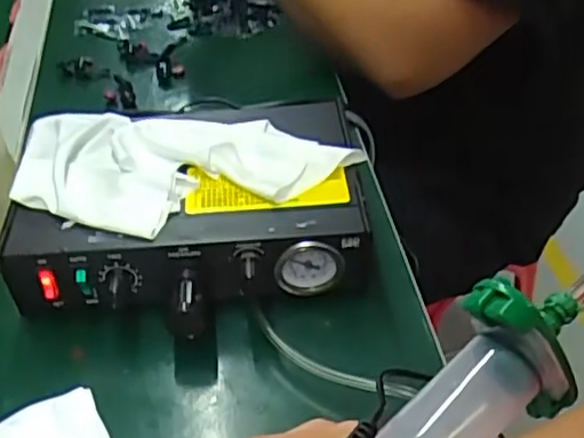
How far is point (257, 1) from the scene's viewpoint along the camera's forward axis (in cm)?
76.8

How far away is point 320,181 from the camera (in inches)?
18.56

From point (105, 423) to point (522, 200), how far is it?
0.65 meters

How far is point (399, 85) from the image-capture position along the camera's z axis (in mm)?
653

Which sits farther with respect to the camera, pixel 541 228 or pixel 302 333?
pixel 541 228

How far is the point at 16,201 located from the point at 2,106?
229 mm

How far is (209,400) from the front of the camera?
0.41 meters

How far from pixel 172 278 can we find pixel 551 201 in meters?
0.62

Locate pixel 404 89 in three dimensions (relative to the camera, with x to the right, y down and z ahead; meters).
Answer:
(0.101, -0.115, 0.656)

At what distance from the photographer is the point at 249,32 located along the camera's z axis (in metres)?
0.74

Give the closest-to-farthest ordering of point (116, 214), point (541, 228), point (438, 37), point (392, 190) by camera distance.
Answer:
1. point (116, 214)
2. point (438, 37)
3. point (392, 190)
4. point (541, 228)

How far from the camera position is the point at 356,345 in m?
0.48

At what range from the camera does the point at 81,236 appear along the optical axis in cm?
43.4

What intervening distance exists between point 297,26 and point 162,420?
42.4 cm

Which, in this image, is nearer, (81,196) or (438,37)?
(81,196)

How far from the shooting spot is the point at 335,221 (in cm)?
44.0

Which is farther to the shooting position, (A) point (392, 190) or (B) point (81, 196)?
(A) point (392, 190)

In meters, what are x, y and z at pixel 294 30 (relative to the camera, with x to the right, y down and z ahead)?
(0.001, -0.179, 0.696)

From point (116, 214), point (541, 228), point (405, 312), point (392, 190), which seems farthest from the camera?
point (541, 228)

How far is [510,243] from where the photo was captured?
92.2 centimetres

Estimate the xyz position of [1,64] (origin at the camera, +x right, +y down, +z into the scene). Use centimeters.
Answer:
(-30.0, -15.8, 73.1)

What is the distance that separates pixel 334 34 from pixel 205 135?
0.24 meters

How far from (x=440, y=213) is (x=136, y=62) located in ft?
1.29
